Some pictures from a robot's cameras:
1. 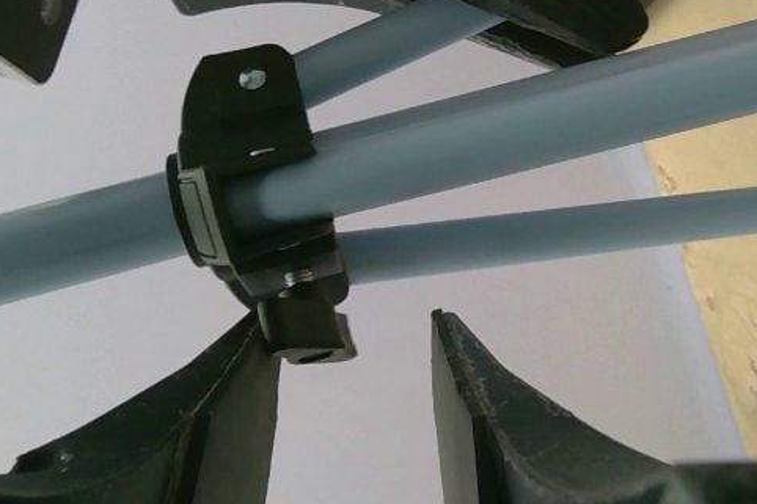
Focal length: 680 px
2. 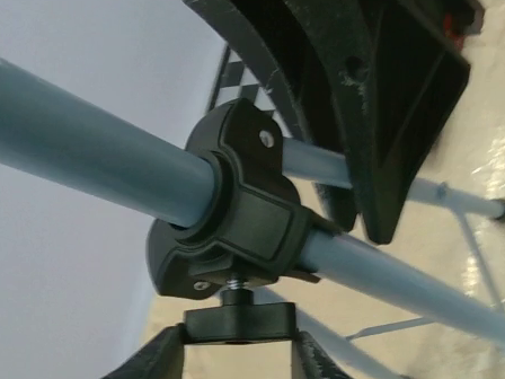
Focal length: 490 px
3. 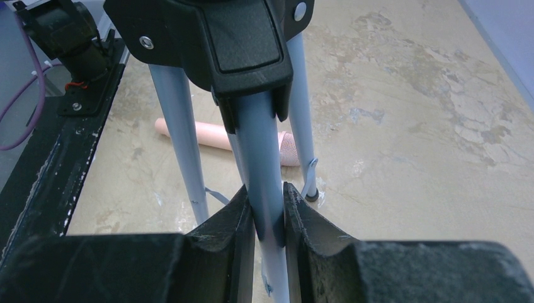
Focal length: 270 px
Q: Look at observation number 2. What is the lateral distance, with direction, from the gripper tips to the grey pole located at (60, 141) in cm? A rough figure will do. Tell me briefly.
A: Should be 3 cm left.
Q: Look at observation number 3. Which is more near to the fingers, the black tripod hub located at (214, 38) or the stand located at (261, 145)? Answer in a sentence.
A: My pick is the stand.
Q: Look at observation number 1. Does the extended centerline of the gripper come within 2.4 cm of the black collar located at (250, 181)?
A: no
